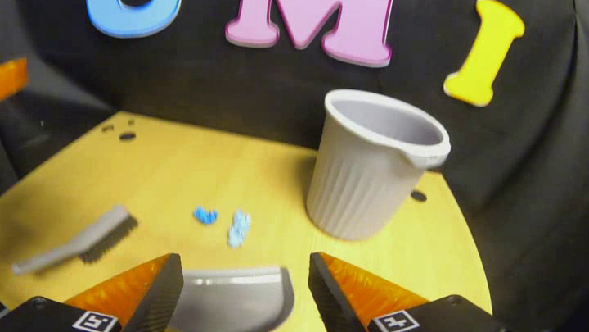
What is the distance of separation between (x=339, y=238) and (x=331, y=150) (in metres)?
0.21

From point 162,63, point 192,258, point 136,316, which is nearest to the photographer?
point 136,316

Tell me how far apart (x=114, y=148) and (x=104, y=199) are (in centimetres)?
21.7

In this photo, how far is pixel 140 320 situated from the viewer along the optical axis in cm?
7.0

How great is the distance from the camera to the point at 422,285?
0.40 meters

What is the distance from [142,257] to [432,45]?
705 millimetres

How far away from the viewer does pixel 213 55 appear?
0.52 m

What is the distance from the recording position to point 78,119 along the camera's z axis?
0.59m

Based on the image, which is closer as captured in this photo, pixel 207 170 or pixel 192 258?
pixel 192 258

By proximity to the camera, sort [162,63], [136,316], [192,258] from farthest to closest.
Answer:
[162,63] → [192,258] → [136,316]

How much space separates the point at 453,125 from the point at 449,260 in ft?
1.13

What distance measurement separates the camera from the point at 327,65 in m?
0.50

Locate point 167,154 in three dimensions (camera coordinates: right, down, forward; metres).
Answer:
(-0.325, -0.030, 0.615)

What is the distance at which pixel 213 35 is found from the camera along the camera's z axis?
0.48 meters

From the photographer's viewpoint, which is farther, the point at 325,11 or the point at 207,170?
the point at 207,170

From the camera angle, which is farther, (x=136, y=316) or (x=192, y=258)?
(x=192, y=258)

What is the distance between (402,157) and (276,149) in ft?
1.42

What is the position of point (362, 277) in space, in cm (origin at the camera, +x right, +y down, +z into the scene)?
(3.7, 6.4, 12.0)

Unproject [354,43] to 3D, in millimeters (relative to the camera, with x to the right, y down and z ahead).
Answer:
(127, -262, 447)

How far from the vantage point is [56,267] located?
276 millimetres

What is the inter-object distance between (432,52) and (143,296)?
59.1 cm

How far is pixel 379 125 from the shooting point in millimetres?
459

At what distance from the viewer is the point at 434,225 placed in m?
0.53
